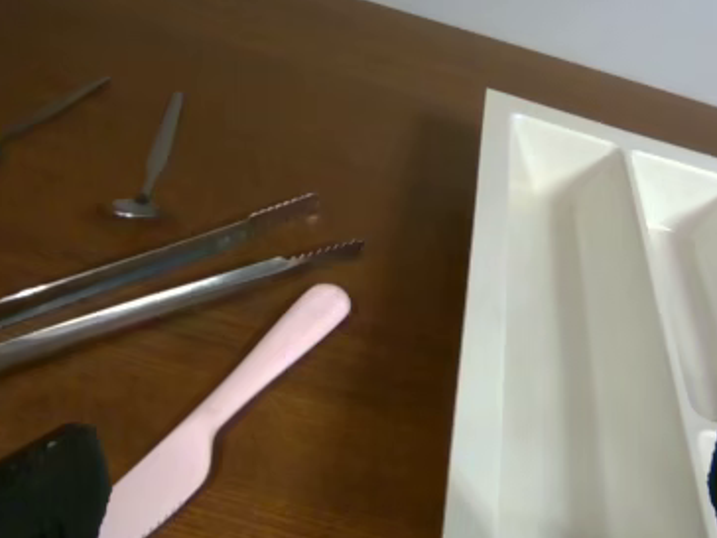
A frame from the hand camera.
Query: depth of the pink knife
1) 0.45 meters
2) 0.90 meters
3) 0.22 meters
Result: 3
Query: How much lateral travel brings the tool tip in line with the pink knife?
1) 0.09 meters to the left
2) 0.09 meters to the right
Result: 1
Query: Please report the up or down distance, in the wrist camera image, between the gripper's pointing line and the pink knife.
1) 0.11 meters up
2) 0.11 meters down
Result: 2
